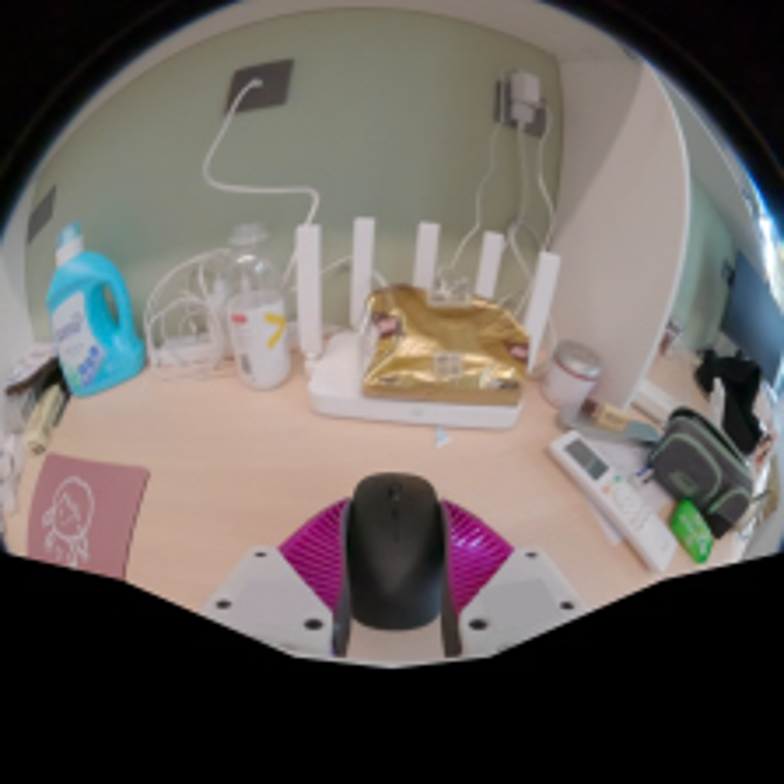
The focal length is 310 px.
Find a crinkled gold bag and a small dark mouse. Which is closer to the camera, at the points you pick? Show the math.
Crinkled gold bag: at (411, 348), depth ≈ 27.8 cm
Small dark mouse: at (397, 582), depth ≈ 10.4 cm
Comparison: 10.4 < 27.8
Closer to the camera: small dark mouse
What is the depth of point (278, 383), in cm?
34.1
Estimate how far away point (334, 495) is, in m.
0.240
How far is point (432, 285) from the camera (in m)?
0.353
